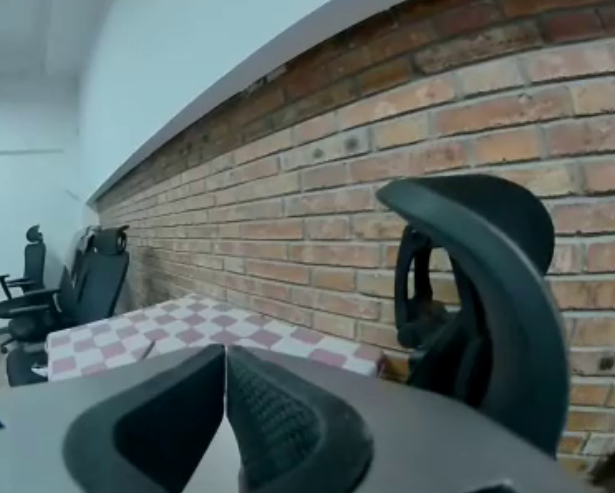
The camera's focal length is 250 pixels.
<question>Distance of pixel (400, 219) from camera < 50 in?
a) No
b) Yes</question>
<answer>b</answer>
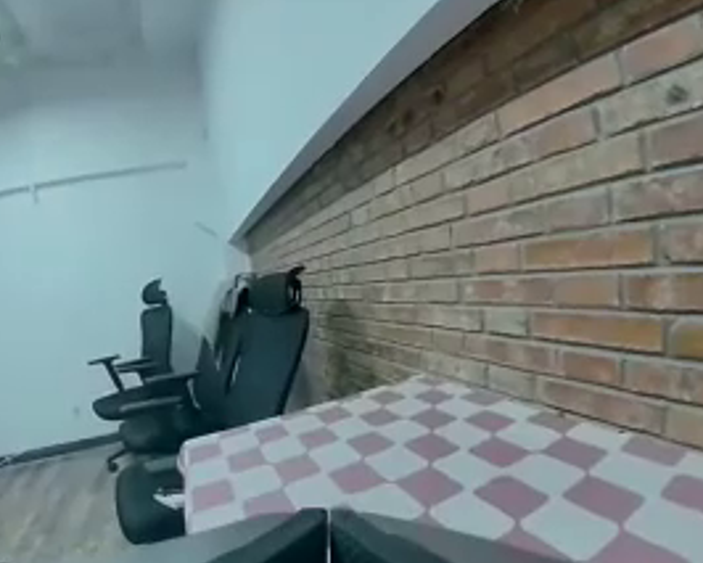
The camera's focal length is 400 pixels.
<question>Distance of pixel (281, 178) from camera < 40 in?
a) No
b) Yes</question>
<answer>a</answer>
